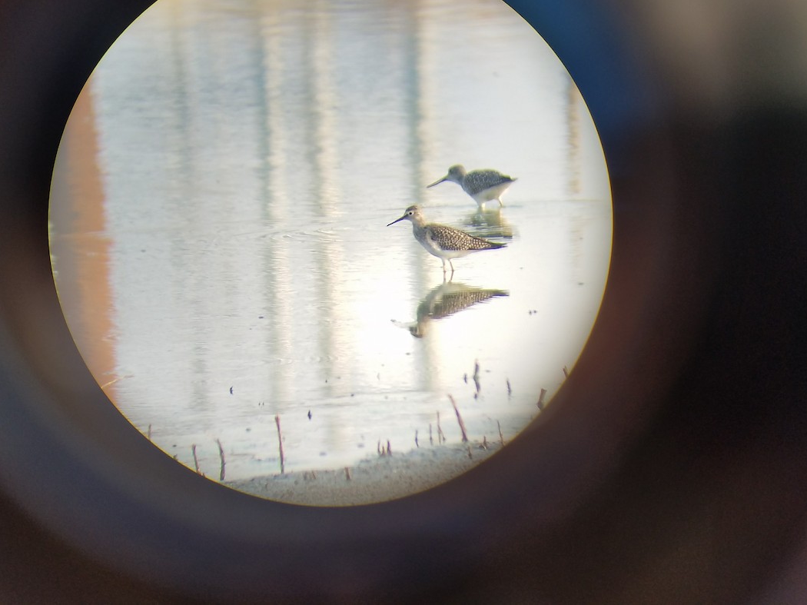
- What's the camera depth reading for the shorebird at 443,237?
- Around 1.65 m.
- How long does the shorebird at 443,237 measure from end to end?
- Best guess, 0.19 m.
